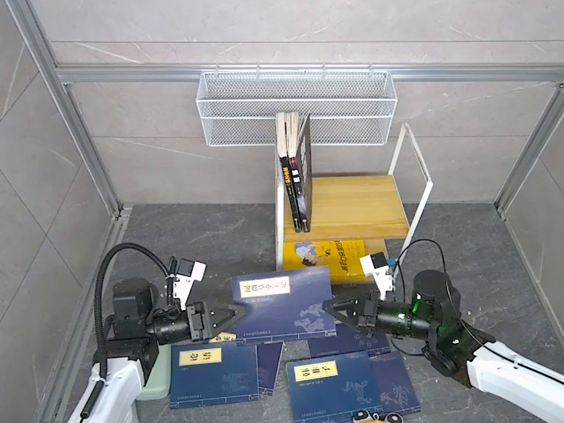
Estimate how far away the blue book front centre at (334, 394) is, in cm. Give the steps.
Real size ≈ 19.2 cm
Opposite edges: (289, 399), (379, 389)
Apparent size = √((379 - 289)² + (399 - 389)²) = 91 px
Focal length ≈ 410 px
Distance from the camera = focal length · real size / apparent size = 410 · 19.2 / 91 = 86.5 cm
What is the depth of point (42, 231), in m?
0.928
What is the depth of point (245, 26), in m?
0.873
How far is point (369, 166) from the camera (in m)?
1.160
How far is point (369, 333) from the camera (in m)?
0.708
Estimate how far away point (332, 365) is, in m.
0.889
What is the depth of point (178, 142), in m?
1.098
